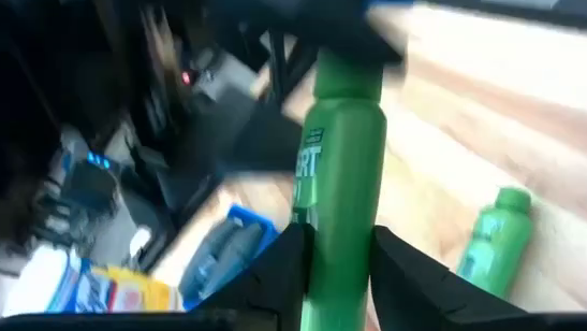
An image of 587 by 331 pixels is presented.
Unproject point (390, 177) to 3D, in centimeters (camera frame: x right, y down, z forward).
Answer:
(11.0, 1.4, 39.1)

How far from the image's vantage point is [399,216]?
355 mm

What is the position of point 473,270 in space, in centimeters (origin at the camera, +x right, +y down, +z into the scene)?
(14.1, 8.2, 26.2)

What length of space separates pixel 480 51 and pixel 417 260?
39.7cm

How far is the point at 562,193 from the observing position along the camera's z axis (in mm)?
263

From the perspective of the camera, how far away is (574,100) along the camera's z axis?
0.291 meters

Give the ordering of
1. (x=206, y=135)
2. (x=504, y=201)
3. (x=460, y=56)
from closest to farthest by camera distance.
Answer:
(x=206, y=135) → (x=504, y=201) → (x=460, y=56)

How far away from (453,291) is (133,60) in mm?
135

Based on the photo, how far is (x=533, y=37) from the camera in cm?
35.3

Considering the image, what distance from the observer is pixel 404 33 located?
1.705 ft

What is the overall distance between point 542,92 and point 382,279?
32.3 centimetres

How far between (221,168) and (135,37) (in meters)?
0.060

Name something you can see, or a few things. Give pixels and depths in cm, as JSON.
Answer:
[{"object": "bright green bottle", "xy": [340, 198], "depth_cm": 9.5}]

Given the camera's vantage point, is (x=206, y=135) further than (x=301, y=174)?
Yes

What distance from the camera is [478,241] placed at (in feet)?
0.889

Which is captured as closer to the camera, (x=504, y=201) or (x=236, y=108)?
(x=236, y=108)

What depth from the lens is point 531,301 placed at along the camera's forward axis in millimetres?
245

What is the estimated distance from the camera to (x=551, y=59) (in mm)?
326
